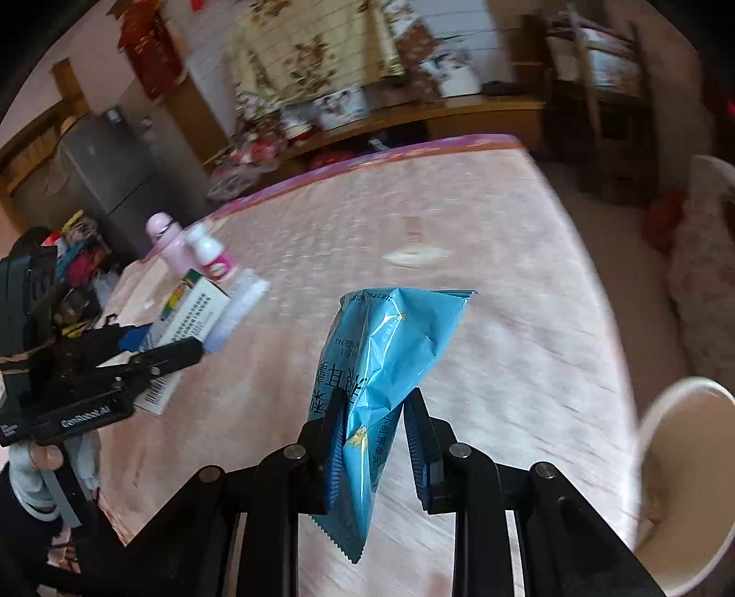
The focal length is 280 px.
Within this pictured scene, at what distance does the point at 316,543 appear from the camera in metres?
0.155

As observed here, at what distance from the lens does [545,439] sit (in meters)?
0.150

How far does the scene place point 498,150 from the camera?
41.7 centimetres

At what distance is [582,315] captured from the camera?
0.622 feet

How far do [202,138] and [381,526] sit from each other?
2.225 m

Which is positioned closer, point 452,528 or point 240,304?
point 452,528

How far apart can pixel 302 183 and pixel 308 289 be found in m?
0.425

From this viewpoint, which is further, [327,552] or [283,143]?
[283,143]

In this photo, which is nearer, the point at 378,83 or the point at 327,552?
the point at 327,552

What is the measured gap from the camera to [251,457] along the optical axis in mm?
216

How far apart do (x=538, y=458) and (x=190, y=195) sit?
2.558 metres

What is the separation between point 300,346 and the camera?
27.7cm

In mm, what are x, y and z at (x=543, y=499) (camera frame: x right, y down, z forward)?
(44, 44, 52)

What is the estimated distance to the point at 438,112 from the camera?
954 mm

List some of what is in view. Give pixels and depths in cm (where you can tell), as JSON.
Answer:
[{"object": "bedspread", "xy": [460, 230], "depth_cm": 30.5}, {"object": "grey fridge", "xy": [106, 170]}]

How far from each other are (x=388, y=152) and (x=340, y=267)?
1.330 feet

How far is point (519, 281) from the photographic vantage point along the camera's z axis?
0.234 m

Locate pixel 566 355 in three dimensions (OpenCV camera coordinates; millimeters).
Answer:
(150, 22, 178)
